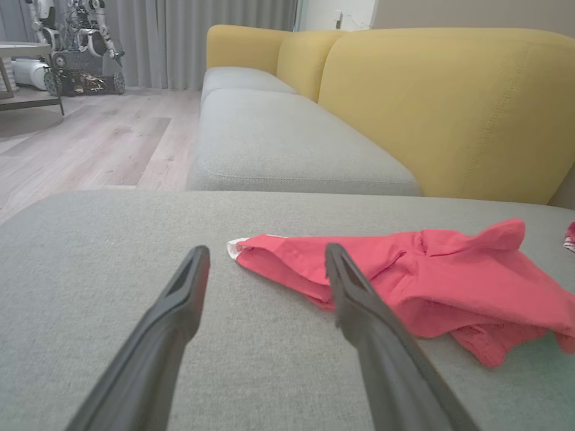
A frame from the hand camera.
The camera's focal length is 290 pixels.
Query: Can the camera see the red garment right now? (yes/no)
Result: Yes
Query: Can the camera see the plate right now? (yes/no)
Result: No
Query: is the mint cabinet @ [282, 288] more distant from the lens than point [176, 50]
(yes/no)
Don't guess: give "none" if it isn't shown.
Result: none
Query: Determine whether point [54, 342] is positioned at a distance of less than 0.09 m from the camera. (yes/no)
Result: No
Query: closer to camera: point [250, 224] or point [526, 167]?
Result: Point [250, 224]
